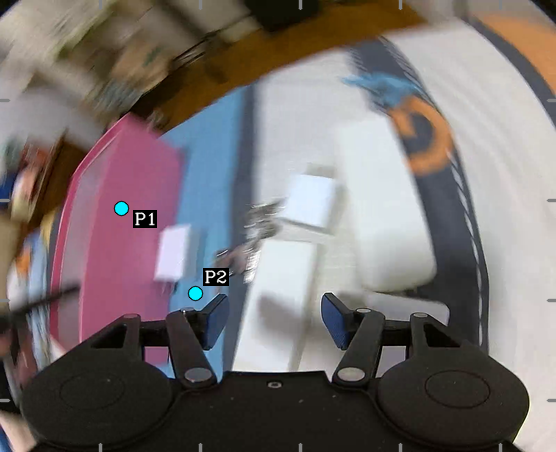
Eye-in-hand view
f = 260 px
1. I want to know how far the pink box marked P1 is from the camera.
24.3 centimetres, roughly.
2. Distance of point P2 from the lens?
Looks like 25.8 centimetres.
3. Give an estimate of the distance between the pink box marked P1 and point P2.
About 12.3 centimetres apart.
